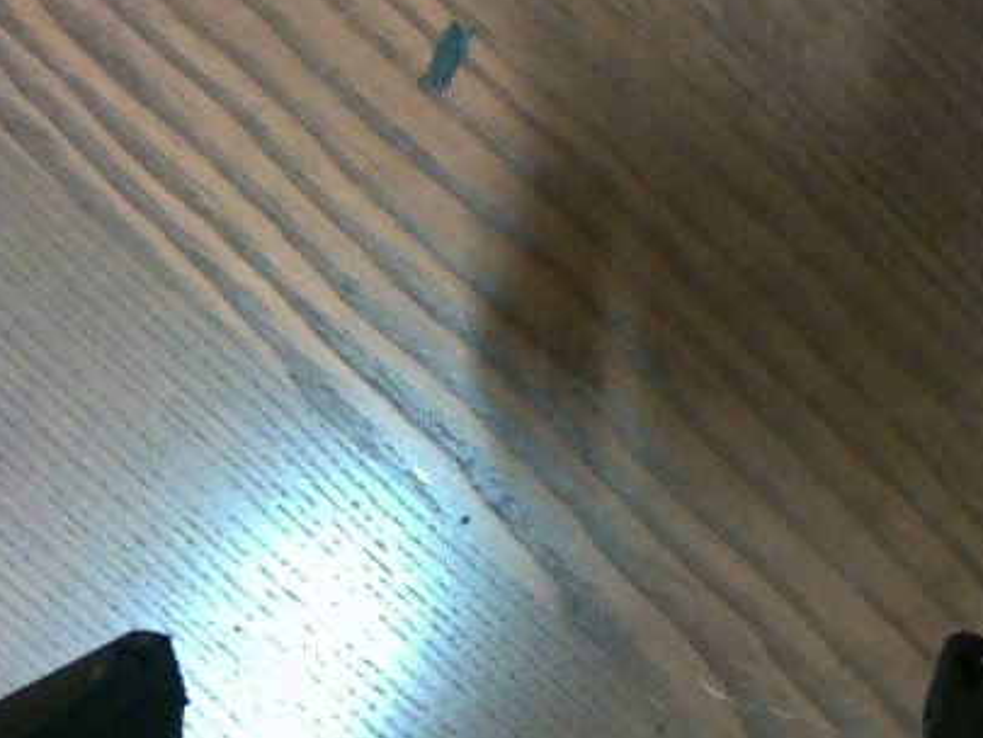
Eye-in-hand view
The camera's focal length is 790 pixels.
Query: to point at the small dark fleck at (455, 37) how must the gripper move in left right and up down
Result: Left by 2 cm, then up by 7 cm.
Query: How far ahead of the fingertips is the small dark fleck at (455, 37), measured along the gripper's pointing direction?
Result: Around 11 cm.
